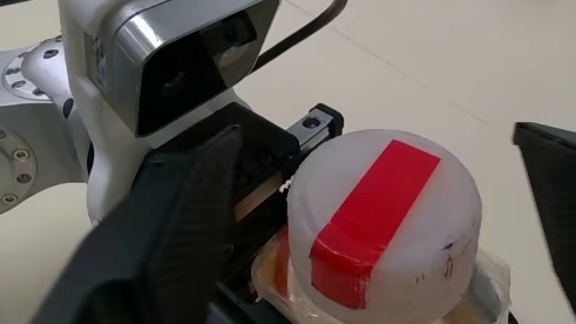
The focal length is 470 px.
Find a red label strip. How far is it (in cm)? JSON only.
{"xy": [349, 247], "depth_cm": 9.1}
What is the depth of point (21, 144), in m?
0.192
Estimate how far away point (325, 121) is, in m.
0.171
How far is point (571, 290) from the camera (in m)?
0.080
